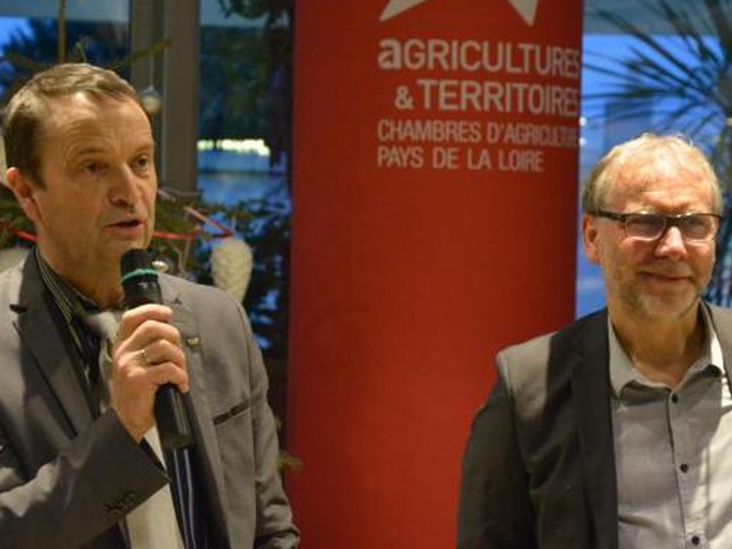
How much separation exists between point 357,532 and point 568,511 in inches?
82.1

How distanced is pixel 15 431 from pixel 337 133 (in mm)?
2433

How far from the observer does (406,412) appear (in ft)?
13.8

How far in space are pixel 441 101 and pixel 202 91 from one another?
1458 millimetres

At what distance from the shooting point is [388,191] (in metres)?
4.15

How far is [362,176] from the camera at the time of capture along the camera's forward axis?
4170 millimetres

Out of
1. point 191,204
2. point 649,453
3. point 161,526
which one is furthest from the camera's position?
point 191,204

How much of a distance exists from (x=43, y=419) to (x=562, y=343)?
899mm

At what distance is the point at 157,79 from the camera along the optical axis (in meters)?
5.19

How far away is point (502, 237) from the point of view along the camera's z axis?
419 centimetres

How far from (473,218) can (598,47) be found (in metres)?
2.00

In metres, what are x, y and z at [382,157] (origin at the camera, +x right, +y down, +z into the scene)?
(0.05, -0.34, 4.14)

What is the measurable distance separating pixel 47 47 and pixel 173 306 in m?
3.32

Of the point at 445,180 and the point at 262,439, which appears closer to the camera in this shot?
the point at 262,439

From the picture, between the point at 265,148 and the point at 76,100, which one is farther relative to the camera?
the point at 265,148

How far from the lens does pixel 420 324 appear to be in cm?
417

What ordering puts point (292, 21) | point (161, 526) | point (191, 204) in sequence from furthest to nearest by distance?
point (292, 21) > point (191, 204) > point (161, 526)

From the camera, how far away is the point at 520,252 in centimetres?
423

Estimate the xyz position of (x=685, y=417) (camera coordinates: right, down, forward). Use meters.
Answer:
(0.50, 0.22, 2.25)

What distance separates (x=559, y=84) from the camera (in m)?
4.29

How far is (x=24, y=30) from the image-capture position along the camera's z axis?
5187 mm

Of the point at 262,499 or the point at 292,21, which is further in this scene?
the point at 292,21

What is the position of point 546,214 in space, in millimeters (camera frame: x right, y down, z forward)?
(535, -178, 4272)
